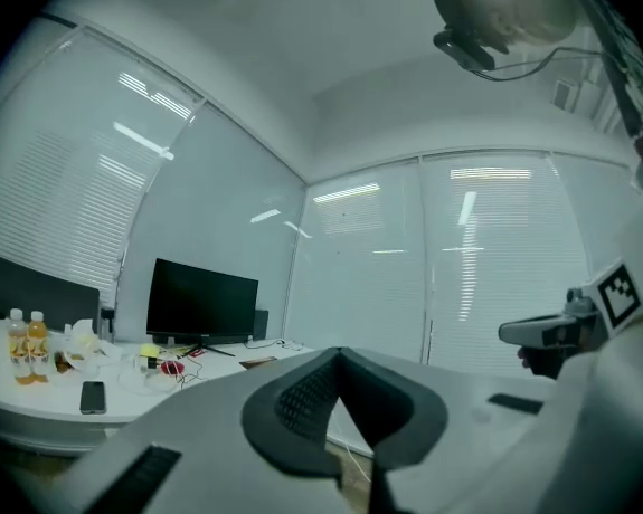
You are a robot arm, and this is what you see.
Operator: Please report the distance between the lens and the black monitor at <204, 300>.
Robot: 81.5 centimeters.
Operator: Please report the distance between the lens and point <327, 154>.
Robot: 184.3 centimeters.
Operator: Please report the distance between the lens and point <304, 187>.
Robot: 183.4 centimeters.
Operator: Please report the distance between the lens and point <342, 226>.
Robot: 143.2 centimeters.
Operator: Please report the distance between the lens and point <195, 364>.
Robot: 61.4 centimeters.
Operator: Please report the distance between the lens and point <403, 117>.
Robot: 139.6 centimeters.
